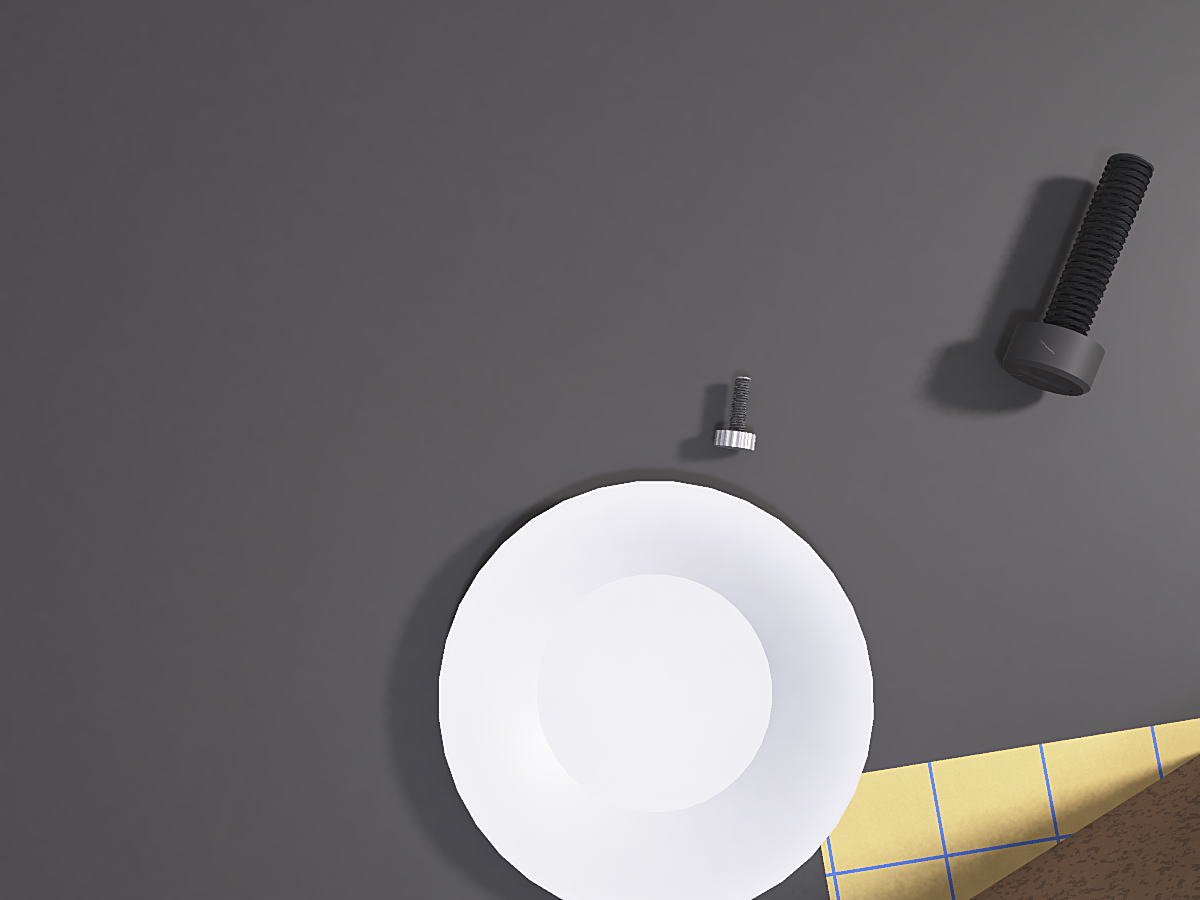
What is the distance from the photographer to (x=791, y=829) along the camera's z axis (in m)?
0.369

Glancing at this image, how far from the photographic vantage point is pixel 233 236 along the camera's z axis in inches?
15.69

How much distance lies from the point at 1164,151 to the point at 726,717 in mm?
262

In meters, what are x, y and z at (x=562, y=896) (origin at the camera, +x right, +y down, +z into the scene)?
(-0.013, 0.152, 0.367)

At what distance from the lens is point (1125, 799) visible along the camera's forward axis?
382mm

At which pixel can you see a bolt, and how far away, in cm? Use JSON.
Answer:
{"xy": [1080, 288], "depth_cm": 37.3}

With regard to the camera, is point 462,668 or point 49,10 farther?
point 49,10

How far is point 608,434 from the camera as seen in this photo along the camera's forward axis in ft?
1.288

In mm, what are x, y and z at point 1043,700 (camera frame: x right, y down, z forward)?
(159, 90, 385)

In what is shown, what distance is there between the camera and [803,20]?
0.400 m

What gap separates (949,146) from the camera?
15.63 inches

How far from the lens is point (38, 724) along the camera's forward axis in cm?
38.9

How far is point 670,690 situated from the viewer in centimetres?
38.3

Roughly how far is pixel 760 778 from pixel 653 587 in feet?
0.250

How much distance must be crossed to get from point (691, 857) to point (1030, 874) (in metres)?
0.118

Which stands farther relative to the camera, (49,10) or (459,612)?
(49,10)

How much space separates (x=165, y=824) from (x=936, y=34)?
403 millimetres
